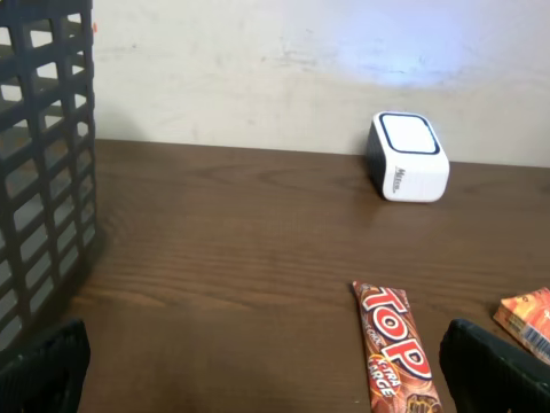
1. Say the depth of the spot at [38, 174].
I'd say 214 mm.
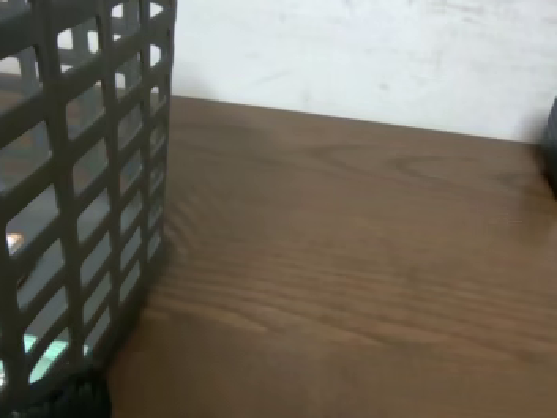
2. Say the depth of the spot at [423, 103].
I'd say 586 mm.
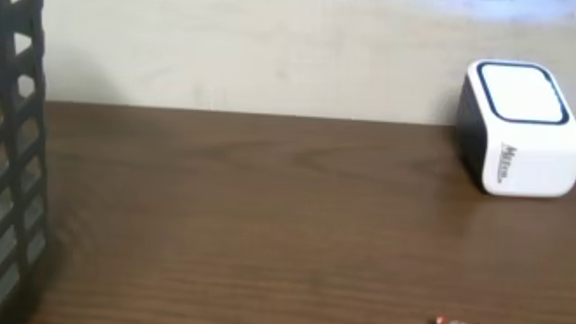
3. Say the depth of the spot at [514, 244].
I'd say 434 mm.
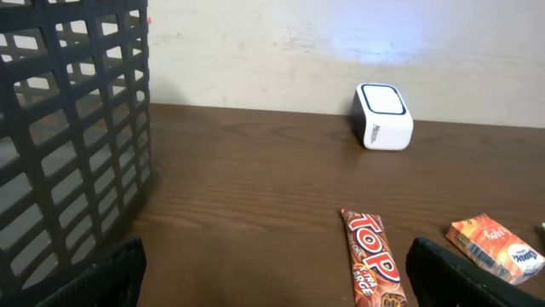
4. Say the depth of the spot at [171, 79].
I'd say 588 mm.
